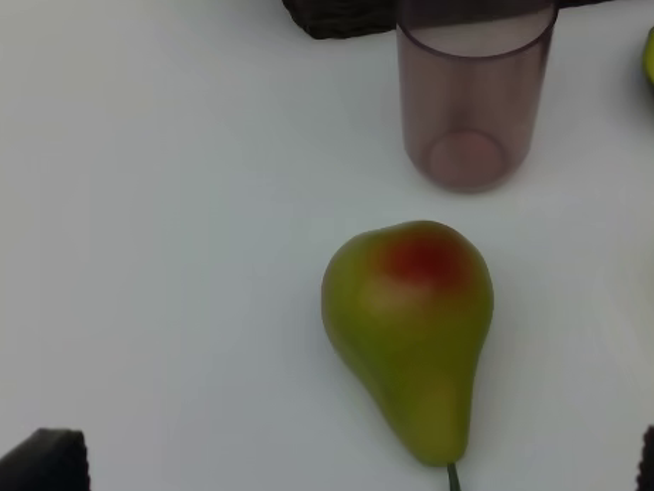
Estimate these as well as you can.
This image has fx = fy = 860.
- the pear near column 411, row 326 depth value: 33.3 centimeters
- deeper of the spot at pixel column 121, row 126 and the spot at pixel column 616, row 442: the spot at pixel column 121, row 126
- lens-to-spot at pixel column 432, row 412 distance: 33.0 centimeters
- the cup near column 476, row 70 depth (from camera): 35.2 centimeters
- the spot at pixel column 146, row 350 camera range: 39.3 centimeters
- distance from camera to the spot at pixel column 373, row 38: 50.6 centimeters
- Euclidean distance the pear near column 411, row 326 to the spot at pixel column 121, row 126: 22.4 centimeters
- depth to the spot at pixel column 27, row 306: 40.8 centimeters
